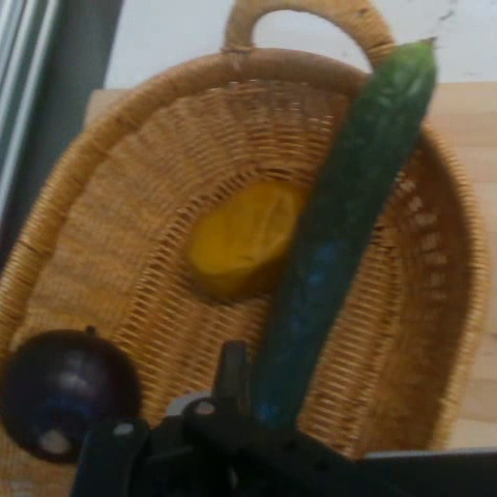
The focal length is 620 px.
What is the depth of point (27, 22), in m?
0.611
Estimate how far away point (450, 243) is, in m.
0.332
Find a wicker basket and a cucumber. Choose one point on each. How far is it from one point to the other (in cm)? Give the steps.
Wicker basket: at (244, 114), depth ≈ 40.7 cm
Cucumber: at (374, 144), depth ≈ 30.4 cm
Gap across the image ≈ 7.6 cm
Depth gap = 40.7 - 30.4 = 10.3 cm
Straight-line distance = √(gap across the image² + depth gap²) = √(7.6² + 10.3²) = 12.8 cm
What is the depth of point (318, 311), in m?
0.325
